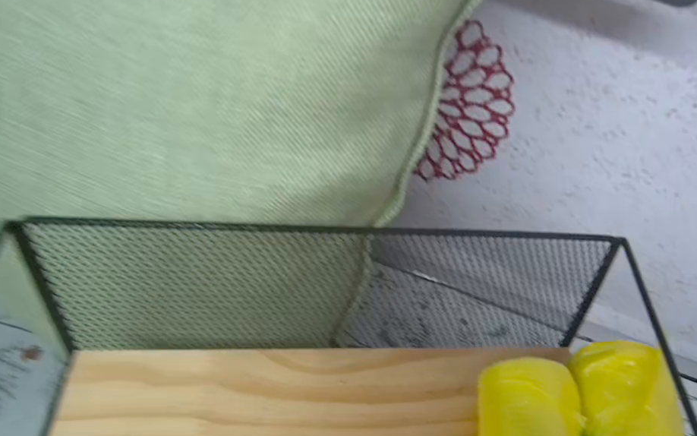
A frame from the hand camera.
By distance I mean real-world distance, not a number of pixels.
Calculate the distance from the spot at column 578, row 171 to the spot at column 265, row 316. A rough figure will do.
33 centimeters
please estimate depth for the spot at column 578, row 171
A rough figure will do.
48 centimeters
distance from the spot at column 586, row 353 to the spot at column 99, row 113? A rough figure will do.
28 centimeters
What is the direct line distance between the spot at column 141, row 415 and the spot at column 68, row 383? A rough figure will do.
4 centimeters
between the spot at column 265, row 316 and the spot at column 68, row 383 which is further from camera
The spot at column 265, row 316
